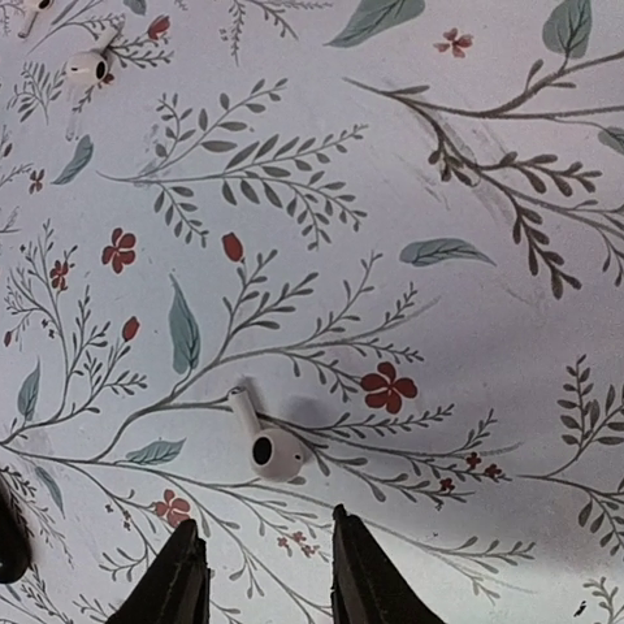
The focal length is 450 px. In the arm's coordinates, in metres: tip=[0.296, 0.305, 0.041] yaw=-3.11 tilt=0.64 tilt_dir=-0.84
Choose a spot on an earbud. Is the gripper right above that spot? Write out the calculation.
Earbud: pixel (277, 454)
Spot straight below the gripper: (317, 489)
Offset right in the image ≈ -0.008 m
Offset up in the image ≈ 0.013 m
Image right, in the arm's axes = (cos(yaw), sin(yaw)) = (cos(-3.11), sin(-3.11)) = (-1.000, -0.032)
Image up, in the arm's axes = (-sin(yaw), cos(yaw)) = (0.032, -1.000)
Move = offset right × image right + offset up × image up = -0.008 × (-1.000, -0.032) + 0.013 × (0.032, -1.000) = (0.008, -0.013) m
Goal = tip + move = (0.296, 0.305) + (0.008, -0.013) = (0.304, 0.292) m
Distance to move = √(0.008² + (-0.013)²) = 0.015 m
Lined up (within 0.02 m)? 0.015 < 0.02, so yes
